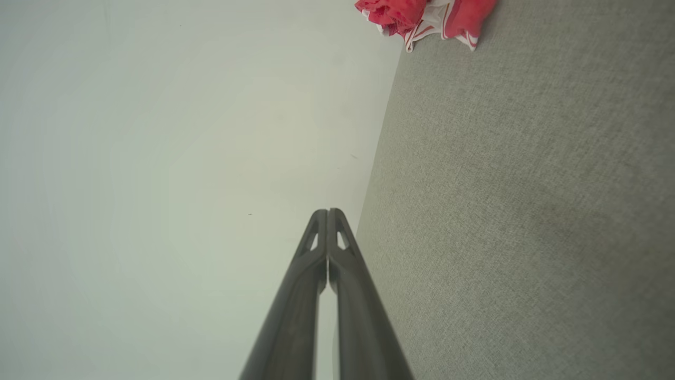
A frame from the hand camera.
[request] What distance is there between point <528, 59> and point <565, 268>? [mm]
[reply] 131
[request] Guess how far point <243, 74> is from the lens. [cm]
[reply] 50.9
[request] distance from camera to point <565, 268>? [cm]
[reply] 13.0
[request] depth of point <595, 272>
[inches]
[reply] 4.6
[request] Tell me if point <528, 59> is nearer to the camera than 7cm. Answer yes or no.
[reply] No.
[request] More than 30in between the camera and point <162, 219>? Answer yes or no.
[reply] No.
